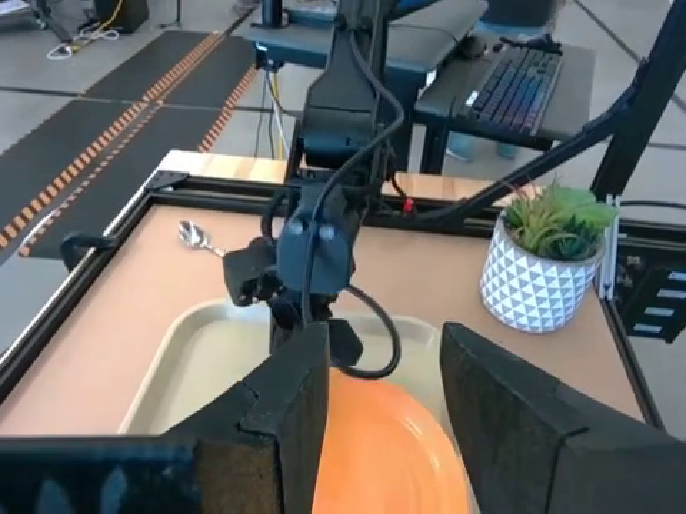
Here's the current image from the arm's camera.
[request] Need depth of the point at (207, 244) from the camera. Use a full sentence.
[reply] The range from the camera to the point at (207, 244) is 29.3 in.
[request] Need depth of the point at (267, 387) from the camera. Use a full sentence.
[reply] The range from the camera to the point at (267, 387) is 2.8 in.
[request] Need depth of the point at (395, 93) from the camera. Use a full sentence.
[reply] The range from the camera to the point at (395, 93) is 42.9 in.
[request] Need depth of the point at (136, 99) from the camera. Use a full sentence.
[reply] The range from the camera to the point at (136, 99) is 132.0 in.
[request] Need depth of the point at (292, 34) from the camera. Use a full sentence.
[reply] The range from the camera to the point at (292, 34) is 45.6 in.
